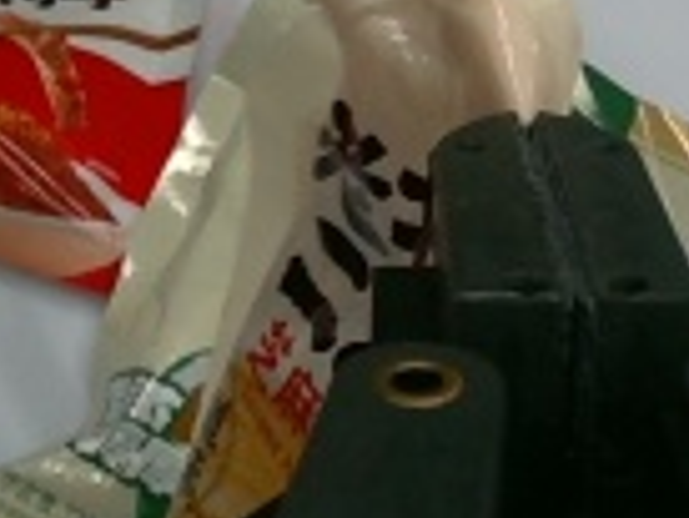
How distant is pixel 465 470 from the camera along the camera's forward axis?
0.06 metres

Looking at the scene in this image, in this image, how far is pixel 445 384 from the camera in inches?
2.86

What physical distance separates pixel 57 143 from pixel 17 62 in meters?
0.03

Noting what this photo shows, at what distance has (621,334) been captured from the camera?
0.08 metres

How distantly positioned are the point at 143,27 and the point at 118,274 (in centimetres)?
8.0

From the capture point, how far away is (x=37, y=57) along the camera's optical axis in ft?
0.89

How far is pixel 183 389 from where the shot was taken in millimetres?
221

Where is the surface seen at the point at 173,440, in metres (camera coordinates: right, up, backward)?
(-0.032, -0.034, -0.216)

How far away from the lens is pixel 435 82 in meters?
0.12

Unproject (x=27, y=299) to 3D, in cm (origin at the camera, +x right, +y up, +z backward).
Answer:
(-7.1, -0.8, -25.6)

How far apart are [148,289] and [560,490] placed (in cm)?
17.3

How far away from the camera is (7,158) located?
25.1 cm

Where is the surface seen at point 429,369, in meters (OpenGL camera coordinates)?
(0.006, -0.007, -0.074)

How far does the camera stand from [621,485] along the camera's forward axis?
8.0 centimetres

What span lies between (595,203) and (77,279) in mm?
181

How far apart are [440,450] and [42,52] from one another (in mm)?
231

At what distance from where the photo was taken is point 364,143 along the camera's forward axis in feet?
0.42

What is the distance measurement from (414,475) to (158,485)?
0.16 m
